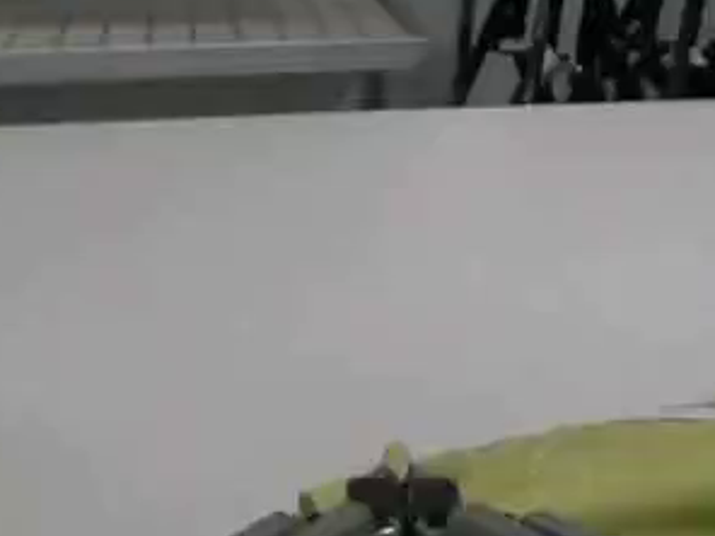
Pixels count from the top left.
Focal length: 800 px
Let me know the depth of the point at 675,194.
A) 20.1 in
B) 38.4 in
C) 73.6 in
A
ok so the point at 237,271 and the point at 295,37, which one is further away from the camera in this shot
A) the point at 295,37
B) the point at 237,271
A
Checking: how far is the point at 496,42 from my camera right now?
A) 29.9 in
B) 103.9 in
C) 55.7 in
C
What depth does the camera see the point at 44,312 at?
A) 14.5 in
B) 20.8 in
A
I'd like the distance from the camera to the point at 486,259.
A) 11.7 in
B) 16.7 in
B
camera to the point at 121,438 distance pls
A) 7.1 in
B) 18.9 in
C) 11.6 in
D) 30.9 in
C
The point at 295,37 to the point at 237,271, how far?
A) 9.3 in
B) 29.5 in
C) 5.2 in
D) 16.6 in
B
